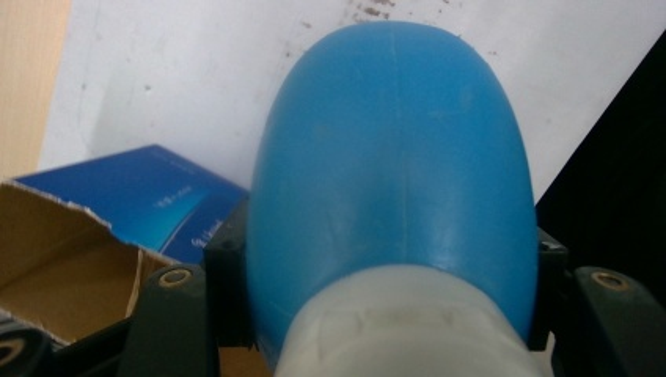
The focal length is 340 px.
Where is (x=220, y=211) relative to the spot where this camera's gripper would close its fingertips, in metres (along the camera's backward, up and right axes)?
(-0.187, -0.012, -0.109)

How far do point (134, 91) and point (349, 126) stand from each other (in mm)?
360

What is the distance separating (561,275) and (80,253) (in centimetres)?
36.7

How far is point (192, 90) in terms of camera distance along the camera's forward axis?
0.344 metres

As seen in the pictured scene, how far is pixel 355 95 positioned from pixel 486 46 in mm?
297

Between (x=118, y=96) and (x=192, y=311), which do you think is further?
(x=118, y=96)

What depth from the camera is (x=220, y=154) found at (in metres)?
0.362

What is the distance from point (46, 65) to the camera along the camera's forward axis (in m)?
0.363

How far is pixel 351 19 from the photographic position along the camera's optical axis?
1.027ft

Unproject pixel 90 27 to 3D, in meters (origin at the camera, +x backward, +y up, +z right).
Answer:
(-0.335, 0.160, -0.241)

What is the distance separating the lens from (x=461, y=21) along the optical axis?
0.307 m

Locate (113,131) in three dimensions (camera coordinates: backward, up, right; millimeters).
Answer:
(-364, 62, -236)

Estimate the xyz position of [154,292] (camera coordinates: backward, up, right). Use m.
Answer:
(-0.065, -0.020, -0.034)

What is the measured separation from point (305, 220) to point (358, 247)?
0.46 inches

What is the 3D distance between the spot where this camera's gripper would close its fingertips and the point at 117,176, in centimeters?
24.2

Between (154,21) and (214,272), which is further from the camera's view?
(154,21)

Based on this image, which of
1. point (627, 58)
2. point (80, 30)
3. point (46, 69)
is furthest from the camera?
point (46, 69)

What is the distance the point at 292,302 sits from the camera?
0.214ft

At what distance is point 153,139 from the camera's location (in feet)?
1.191

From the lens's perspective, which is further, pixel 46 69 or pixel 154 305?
pixel 46 69

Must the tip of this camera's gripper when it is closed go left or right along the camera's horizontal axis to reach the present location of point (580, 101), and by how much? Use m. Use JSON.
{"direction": "right", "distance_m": 0.224}

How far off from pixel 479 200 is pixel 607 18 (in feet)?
1.145

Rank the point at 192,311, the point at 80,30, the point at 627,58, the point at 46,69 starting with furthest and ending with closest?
the point at 46,69 > the point at 80,30 > the point at 627,58 > the point at 192,311

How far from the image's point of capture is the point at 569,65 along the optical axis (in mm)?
311

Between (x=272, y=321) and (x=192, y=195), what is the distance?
0.260 m

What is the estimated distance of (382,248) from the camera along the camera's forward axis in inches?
2.45

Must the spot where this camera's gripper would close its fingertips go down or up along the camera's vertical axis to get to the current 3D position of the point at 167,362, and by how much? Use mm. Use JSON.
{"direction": "down", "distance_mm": 18}
